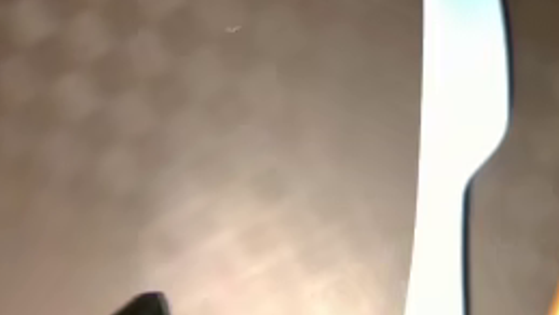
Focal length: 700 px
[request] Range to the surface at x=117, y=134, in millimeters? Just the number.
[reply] 211
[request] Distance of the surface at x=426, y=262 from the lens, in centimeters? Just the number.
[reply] 19.2
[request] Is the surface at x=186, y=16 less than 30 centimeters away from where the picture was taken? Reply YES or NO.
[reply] YES
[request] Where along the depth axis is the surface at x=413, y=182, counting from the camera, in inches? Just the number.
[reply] 7.5
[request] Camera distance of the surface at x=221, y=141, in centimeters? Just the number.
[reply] 20.3
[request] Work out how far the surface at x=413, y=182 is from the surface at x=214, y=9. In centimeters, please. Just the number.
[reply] 7.2
